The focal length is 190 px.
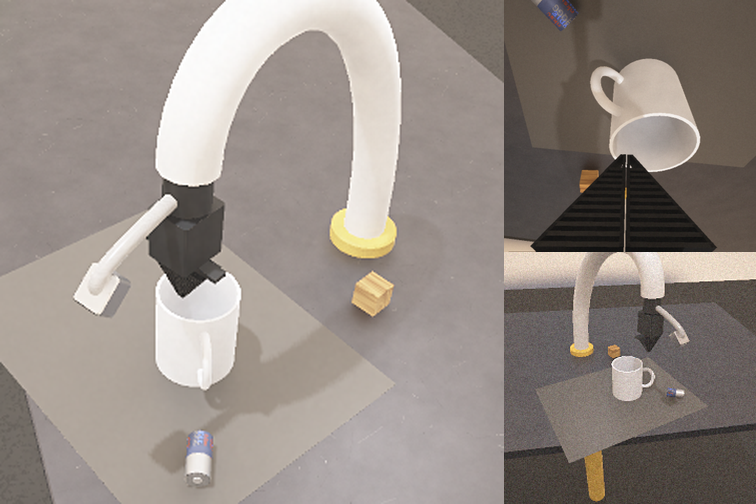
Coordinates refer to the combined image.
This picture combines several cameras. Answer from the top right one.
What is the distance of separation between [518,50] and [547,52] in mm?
32

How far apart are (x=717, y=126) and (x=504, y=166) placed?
413 millimetres

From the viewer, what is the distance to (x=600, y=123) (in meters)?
0.312

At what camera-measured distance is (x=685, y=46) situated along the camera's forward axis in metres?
0.227

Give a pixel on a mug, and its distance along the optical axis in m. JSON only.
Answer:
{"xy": [644, 99], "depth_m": 0.179}

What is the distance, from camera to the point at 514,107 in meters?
0.287

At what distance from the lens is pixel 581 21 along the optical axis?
0.207m

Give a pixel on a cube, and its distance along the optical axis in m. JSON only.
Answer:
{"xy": [587, 178], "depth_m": 0.390}

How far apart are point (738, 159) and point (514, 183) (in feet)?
1.598

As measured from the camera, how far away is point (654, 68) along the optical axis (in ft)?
0.721

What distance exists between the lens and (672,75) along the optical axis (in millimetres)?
225

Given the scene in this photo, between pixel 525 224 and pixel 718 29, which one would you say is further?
pixel 525 224

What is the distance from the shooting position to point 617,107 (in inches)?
7.07

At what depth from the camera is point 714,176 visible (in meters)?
0.431

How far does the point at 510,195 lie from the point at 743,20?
1.875 ft

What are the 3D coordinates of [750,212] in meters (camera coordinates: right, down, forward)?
(0.364, 0.263, 0.581)

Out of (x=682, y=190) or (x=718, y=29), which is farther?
(x=682, y=190)

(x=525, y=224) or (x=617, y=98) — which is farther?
(x=525, y=224)

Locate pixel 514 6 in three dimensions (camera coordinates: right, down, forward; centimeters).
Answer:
(-11.7, -12.1, 19.6)
